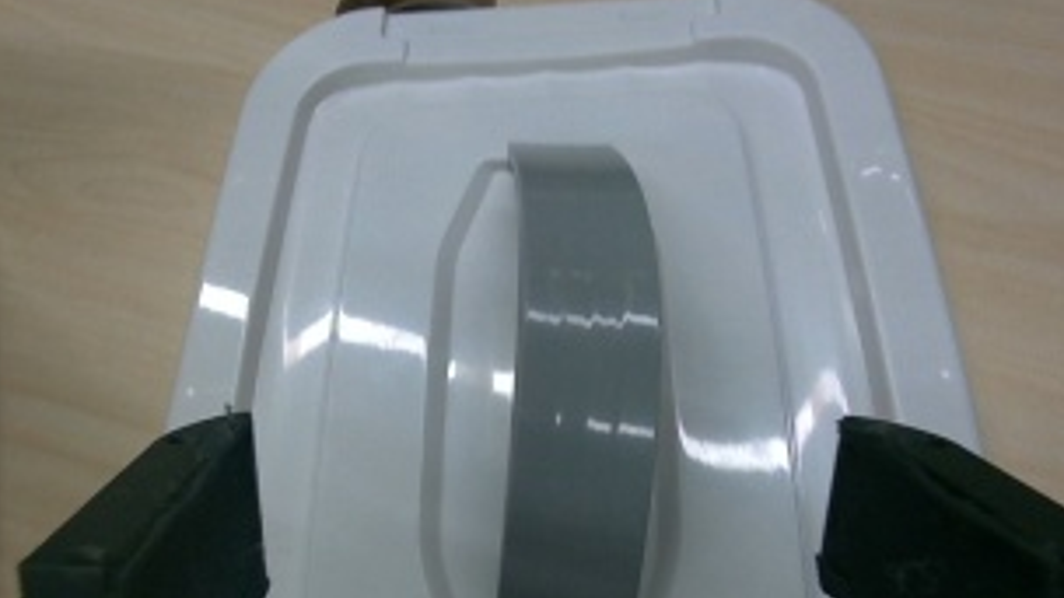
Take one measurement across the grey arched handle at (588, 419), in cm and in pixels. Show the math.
Real span ≈ 2.5 cm
Edge pixels: (511, 417), (661, 422)
Span in pixels = sqrt((661 - 511)^2 + (422 - 417)^2) = 150 px
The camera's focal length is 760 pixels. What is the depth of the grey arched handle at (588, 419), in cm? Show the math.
Depth = focal length * real span / span in pixels = 760 * 2.5 / 150 = 12.7 cm
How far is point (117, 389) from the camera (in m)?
0.191
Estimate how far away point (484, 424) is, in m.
0.175
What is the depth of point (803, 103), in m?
0.196
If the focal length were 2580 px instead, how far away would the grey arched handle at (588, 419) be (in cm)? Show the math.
Depth = focal length * real span / span in pixels = 2580 * 2.5 / 150 = 43.0 cm
